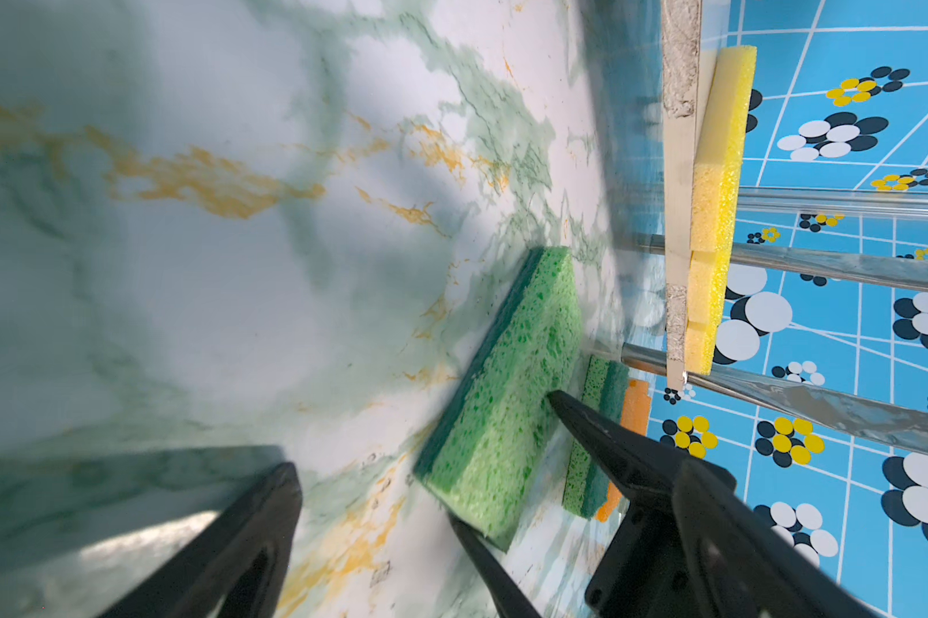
Q: What distance separates the green sponge at pixel (485, 447) from the camera? A rough figure will do.
A: Depth: 15 cm.
Q: What's the depth of the yellow sponge at pixel (720, 151) in this frame? A rough figure will do.
A: That's 21 cm.
Q: How long does the yellow sponge at pixel (720, 151) measure from end to end? A rough figure will do.
A: My estimate is 26 cm.
